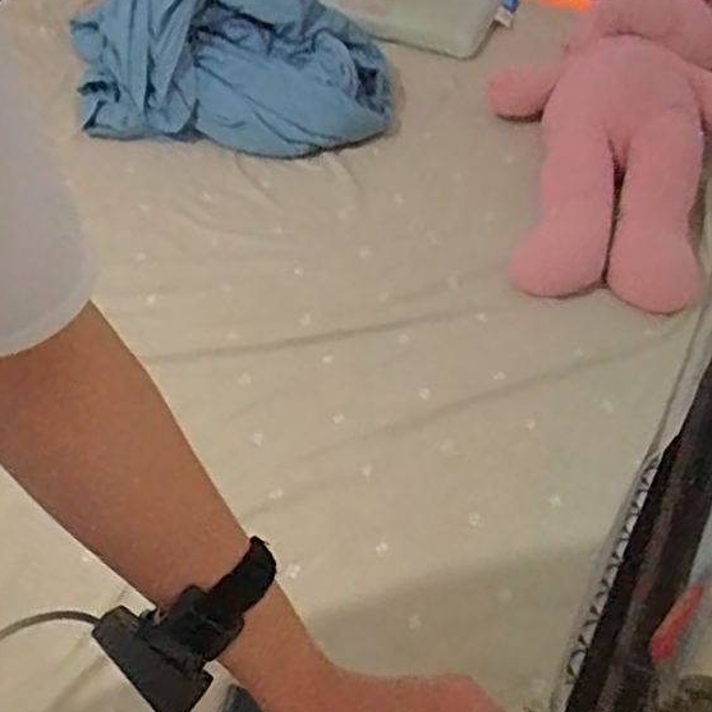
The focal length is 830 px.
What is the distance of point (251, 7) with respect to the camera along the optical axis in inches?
59.52

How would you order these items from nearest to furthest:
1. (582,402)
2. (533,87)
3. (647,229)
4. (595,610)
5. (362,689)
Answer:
1. (362,689)
2. (595,610)
3. (582,402)
4. (647,229)
5. (533,87)

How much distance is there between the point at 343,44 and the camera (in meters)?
1.506

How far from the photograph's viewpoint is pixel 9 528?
1024 millimetres

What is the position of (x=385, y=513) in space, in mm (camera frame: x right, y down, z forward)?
(36, 194, 1011)

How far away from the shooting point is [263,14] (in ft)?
4.946

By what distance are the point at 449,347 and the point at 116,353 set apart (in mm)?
802

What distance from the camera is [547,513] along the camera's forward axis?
3.282 ft

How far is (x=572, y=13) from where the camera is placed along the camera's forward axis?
157.5 centimetres

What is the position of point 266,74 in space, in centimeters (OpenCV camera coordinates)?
(-15.7, -48.9, 150.4)

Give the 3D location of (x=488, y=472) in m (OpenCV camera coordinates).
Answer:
(0.168, 0.147, 1.042)

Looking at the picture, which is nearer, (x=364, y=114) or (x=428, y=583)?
(x=428, y=583)

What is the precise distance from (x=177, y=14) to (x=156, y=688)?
1296 millimetres

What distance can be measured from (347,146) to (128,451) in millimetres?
1131

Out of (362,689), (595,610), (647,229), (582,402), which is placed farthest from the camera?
(647,229)

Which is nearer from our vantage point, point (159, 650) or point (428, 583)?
point (159, 650)

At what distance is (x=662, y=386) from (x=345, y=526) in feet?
1.566

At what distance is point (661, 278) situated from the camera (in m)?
1.274

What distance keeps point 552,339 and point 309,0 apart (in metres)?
0.797

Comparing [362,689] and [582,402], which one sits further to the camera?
[582,402]

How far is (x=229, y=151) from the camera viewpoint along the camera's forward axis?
58.55 inches

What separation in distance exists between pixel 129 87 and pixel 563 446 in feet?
3.233

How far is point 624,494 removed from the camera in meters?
1.022
